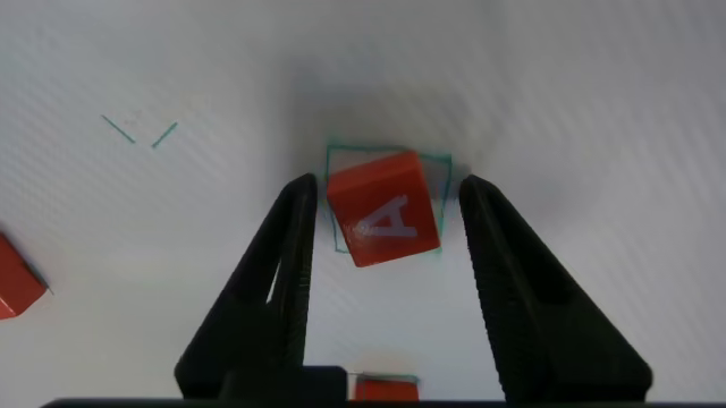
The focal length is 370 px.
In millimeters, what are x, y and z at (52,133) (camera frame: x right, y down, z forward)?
(-97, -22, 116)

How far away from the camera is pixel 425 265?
5.45 inches

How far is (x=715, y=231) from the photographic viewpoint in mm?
128

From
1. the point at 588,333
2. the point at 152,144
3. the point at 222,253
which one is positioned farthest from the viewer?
the point at 222,253

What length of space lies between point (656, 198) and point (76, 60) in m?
0.19

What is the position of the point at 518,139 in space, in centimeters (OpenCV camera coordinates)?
(5.1, -2.0, 11.4)

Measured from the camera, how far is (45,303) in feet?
0.50

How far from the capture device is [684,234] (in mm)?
129

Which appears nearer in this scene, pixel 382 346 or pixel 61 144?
pixel 61 144

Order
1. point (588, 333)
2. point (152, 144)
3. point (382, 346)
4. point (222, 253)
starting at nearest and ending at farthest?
1. point (588, 333)
2. point (152, 144)
3. point (222, 253)
4. point (382, 346)

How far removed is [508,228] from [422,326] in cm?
7.7

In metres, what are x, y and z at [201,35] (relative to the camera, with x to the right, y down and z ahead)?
(-0.043, -0.046, 0.101)

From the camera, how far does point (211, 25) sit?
0.327 feet

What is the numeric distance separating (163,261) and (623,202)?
0.17 metres

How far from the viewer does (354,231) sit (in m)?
0.12

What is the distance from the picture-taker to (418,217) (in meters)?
0.11

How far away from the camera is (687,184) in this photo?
11.9cm

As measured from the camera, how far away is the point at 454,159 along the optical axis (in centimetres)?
11.7

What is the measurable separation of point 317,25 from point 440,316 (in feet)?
0.39

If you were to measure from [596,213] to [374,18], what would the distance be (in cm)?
9.8

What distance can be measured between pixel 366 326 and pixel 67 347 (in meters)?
0.14

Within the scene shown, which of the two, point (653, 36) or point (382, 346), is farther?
point (382, 346)
